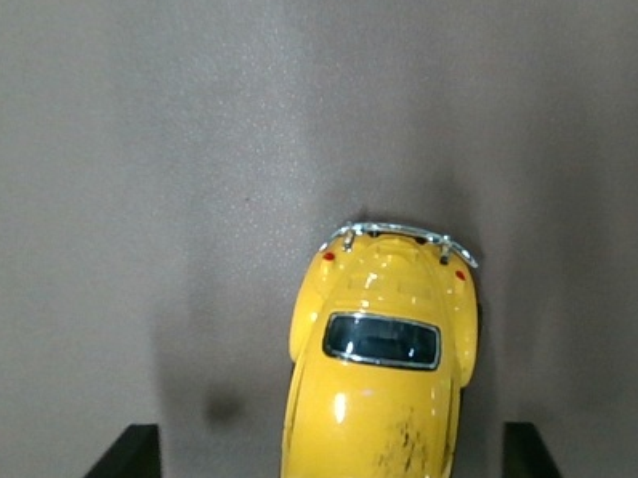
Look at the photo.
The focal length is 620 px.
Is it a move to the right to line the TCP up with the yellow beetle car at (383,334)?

yep

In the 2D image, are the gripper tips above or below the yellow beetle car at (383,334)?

below

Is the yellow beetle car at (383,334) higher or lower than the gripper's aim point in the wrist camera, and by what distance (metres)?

up: 0.037 m

